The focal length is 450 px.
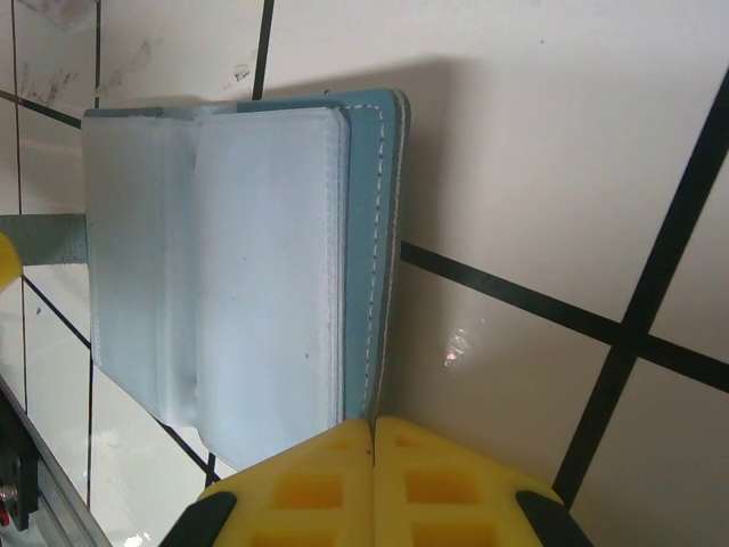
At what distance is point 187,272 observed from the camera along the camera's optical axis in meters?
0.120

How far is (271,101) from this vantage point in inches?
3.65

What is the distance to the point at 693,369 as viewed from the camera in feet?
0.214

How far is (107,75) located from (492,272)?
167 millimetres

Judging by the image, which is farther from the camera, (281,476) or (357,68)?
(357,68)

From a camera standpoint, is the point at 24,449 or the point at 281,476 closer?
the point at 281,476

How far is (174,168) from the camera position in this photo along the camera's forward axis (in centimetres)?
11.7

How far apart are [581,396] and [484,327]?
0.065 ft

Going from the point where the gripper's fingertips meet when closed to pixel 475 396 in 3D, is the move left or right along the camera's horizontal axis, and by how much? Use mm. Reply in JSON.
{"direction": "right", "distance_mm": 20}

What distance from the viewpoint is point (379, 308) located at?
0.264ft

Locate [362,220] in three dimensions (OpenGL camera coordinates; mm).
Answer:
(0, 10, -79)

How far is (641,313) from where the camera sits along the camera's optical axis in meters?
0.069

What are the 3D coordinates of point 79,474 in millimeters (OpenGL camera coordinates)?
(-156, -108, -244)

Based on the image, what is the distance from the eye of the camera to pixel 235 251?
0.101 m

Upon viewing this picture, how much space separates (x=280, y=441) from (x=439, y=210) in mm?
61

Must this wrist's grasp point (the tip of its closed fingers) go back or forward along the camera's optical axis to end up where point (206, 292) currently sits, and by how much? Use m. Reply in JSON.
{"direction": "forward", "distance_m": 0.018}

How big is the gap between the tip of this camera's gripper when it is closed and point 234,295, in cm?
4.5

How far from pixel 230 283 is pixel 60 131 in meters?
0.163

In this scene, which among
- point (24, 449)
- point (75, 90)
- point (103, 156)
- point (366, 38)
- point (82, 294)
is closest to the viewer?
point (366, 38)

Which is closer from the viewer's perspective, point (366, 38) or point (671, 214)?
point (671, 214)

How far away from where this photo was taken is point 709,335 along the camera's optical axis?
64 millimetres

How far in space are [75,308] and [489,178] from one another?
215mm

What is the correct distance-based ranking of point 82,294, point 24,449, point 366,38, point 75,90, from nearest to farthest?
point 366,38, point 75,90, point 82,294, point 24,449

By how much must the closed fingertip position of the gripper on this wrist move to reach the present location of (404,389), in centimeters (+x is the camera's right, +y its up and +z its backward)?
(0.7, 1.0, -0.6)

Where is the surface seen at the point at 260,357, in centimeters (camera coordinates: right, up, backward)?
(-2.3, -1.8, -10.0)

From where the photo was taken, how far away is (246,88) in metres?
0.119

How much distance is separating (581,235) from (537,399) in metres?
0.030
